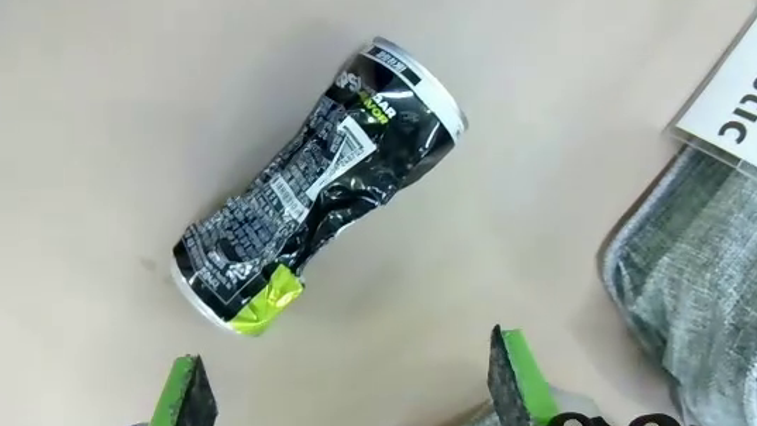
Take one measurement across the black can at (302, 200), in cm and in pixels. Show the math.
True size: about 13.0 cm
Edge pixels: (195, 308), (430, 73)
Size in pixels = sqrt((430 - 195)^2 + (308 - 73)^2) = 332 px
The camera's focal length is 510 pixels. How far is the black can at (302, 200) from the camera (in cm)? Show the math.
Depth = focal length * true size / size in pixels = 510 * 13.0 / 332 = 20.0 cm
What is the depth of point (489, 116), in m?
0.23
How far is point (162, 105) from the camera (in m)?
0.23
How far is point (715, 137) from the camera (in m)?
0.21
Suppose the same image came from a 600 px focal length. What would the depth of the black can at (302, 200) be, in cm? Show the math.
Depth = focal length * true size / size in pixels = 600 * 13.0 / 332 = 23.5 cm
